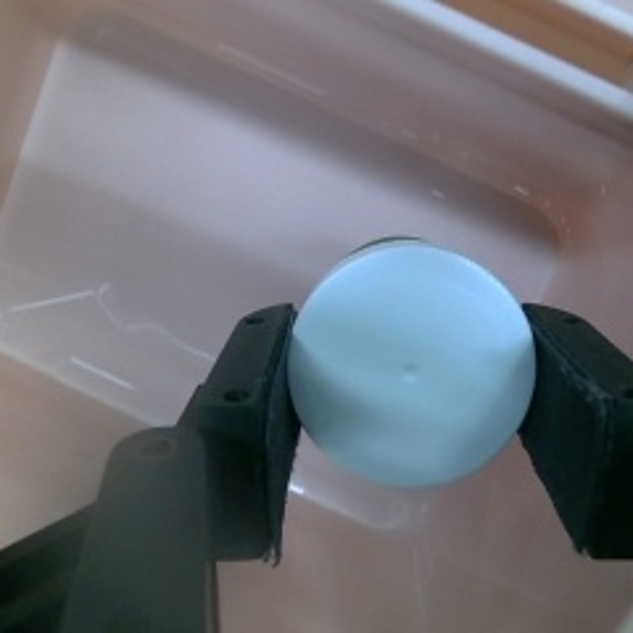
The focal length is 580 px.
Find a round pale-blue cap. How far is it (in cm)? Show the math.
Pixel: (410, 383)
Endpoints: (324, 451), (497, 277)
Size in pixels = sqrt((497 - 324)**2 + (451 - 277)**2) = 245 px
Real size ~ 3.9 cm
Distance = focal length * real size / size in pixels = 580 * 3.9 / 245 = 9.2 cm
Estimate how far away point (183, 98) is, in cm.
21.1
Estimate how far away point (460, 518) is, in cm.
23.2
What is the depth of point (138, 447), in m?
0.07
